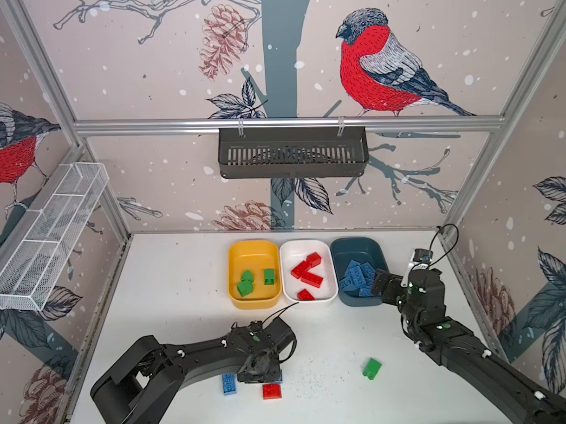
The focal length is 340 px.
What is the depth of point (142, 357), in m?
0.476
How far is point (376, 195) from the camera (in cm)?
117.5
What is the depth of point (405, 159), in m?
1.070
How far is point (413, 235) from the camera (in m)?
1.223
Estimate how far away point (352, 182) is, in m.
1.136
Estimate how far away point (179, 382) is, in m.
0.455
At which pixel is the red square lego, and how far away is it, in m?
(314, 259), 1.115 m
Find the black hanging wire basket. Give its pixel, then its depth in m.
(337, 156), 1.078 m
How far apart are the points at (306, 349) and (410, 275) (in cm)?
40.2
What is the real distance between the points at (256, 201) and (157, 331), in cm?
54.4
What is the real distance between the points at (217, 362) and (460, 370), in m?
0.408
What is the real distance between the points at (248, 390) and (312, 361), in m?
0.187
